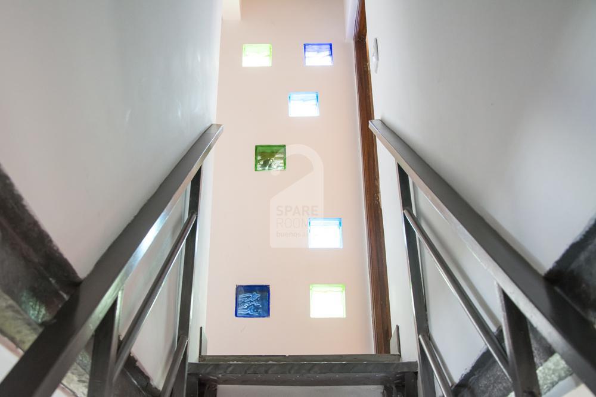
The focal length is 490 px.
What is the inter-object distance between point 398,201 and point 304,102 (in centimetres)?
213

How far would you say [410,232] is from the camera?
1843 mm

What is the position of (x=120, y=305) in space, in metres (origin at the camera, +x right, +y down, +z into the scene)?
(-0.38, 0.23, 1.04)

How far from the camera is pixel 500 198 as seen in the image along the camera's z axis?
1087 mm

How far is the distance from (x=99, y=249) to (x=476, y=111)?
95 centimetres

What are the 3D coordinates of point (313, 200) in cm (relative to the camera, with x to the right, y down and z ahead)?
(12, 2, 362)

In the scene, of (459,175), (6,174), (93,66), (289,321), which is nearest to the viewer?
(6,174)

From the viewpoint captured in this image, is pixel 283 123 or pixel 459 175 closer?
pixel 459 175

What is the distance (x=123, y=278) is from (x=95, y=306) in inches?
4.6

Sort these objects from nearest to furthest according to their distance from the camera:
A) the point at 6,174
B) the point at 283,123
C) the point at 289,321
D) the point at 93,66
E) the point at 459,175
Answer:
the point at 6,174, the point at 93,66, the point at 459,175, the point at 289,321, the point at 283,123

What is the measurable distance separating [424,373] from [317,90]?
2796mm

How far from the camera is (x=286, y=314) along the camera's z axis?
3273 mm

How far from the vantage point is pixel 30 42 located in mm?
798

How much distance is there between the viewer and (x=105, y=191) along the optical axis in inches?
42.0

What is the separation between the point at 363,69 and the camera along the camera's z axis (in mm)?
3906

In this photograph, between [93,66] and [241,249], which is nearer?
[93,66]

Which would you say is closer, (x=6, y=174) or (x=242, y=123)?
(x=6, y=174)

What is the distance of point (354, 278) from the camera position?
3383 millimetres

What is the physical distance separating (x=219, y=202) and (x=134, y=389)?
2.40 meters

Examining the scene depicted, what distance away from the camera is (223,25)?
4.22 m

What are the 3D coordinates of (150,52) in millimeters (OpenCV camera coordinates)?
(-425, -421, 1399)

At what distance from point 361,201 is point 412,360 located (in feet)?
6.36

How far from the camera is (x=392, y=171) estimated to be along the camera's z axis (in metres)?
2.10
